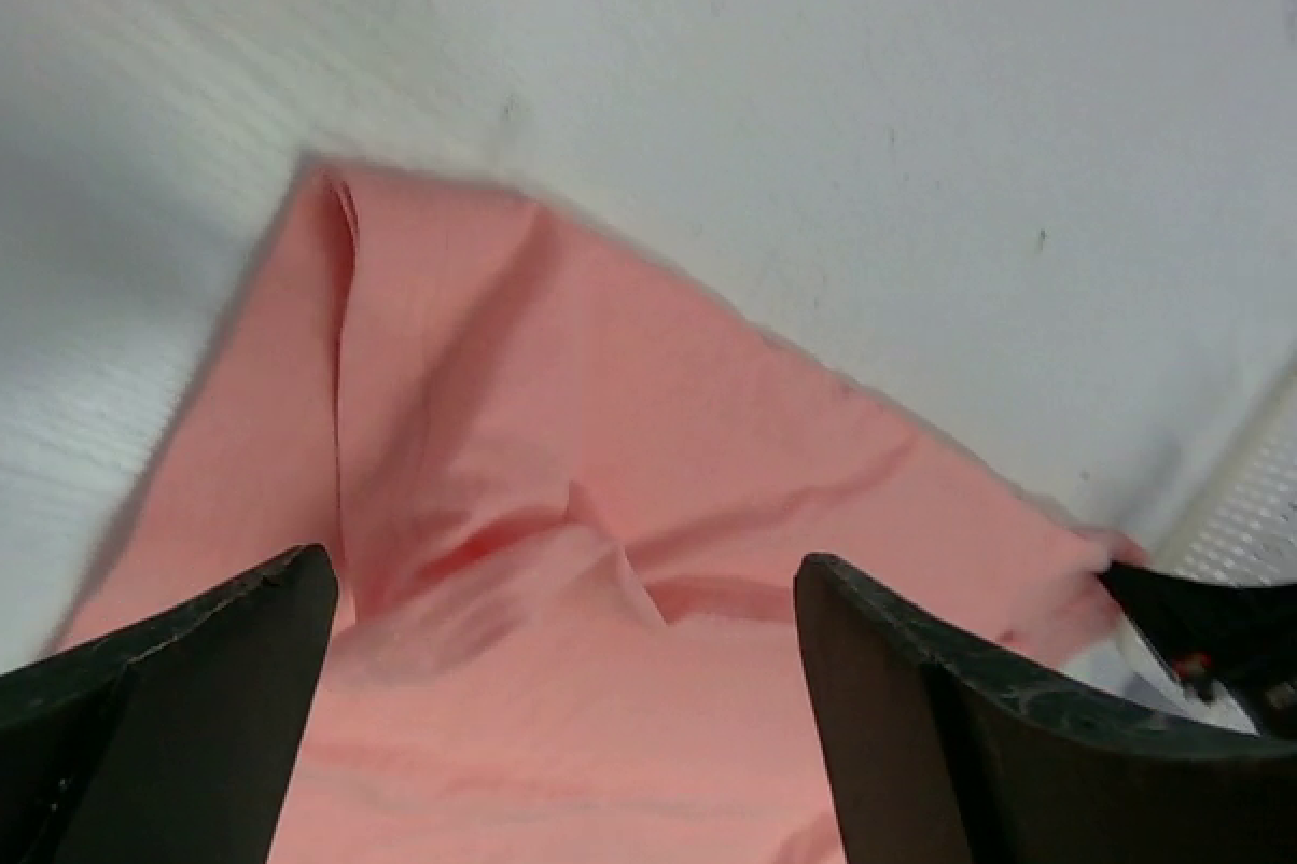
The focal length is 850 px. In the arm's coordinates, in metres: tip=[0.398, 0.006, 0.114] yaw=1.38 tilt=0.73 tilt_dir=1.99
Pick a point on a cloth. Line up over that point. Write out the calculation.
Cloth: pixel (567, 477)
Where the gripper would land: (357, 399)
Gap right in the image ≈ 0.053 m
Gap up in the image ≈ -0.033 m
Image right, in the arm's axes = (cos(yaw), sin(yaw)) = (cos(1.38), sin(1.38)) = (0.190, 0.982)
Image up, in the arm's axes = (-sin(yaw), cos(yaw)) = (-0.982, 0.190)
Move = gap right * image right + gap up * image up = 0.053 * (0.190, 0.982) + (-0.033) * (-0.982, 0.190) = (0.042, 0.046) m
Goal = tip + move = (0.398, 0.006) + (0.042, 0.046) = (0.440, 0.052) m
Distance to move = sqrt(0.042^2 + 0.046^2) = 0.062 m
Lined up to begin with (within 0.02 m)? 0.062 >= 0.02, so no
